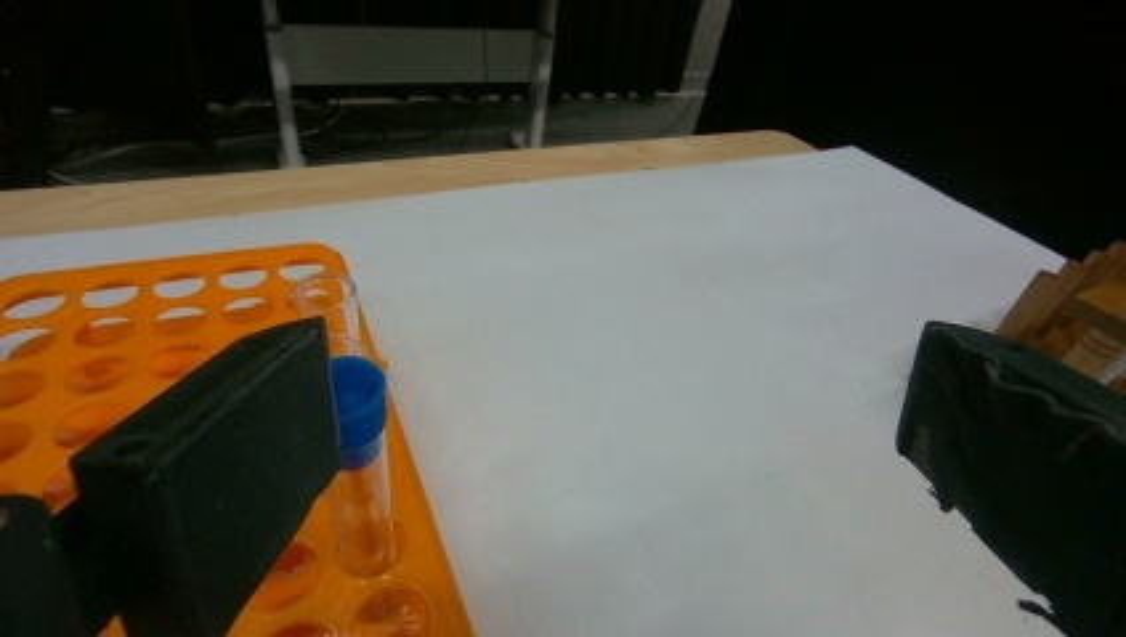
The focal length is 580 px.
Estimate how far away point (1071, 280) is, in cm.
30.4
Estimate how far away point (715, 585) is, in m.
0.211
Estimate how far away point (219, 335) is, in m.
0.207
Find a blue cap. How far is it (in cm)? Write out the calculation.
Location: (357, 375)
Endpoints: (355, 357), (366, 463)
Size in pixels = √((366 - 355)² + (463 - 357)²) = 107 px
Actual size ≈ 2.2 cm
Distance = focal length · actual size / size in pixels = 580 · 2.2 / 107 = 11.9 cm
